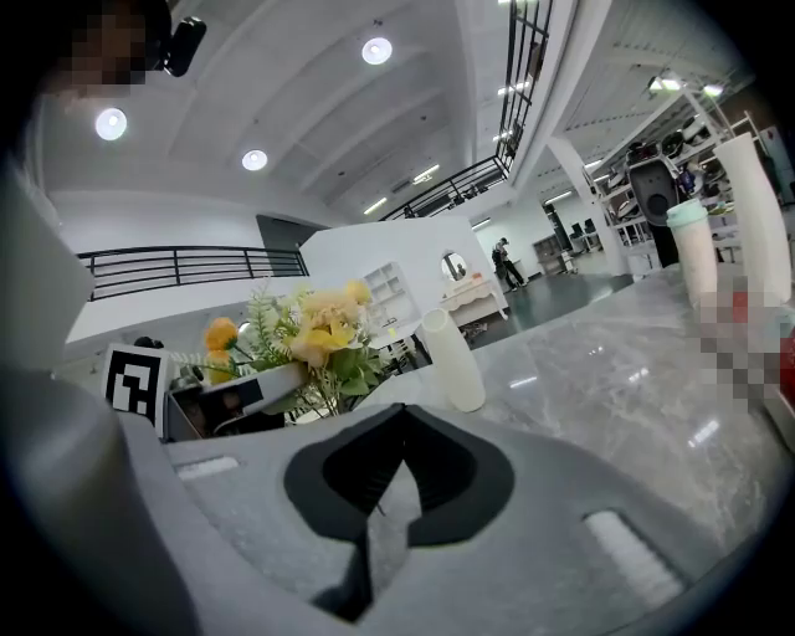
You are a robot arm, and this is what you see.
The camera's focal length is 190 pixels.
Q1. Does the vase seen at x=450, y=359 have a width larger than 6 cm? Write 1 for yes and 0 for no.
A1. 1

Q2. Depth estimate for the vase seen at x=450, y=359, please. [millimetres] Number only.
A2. 332

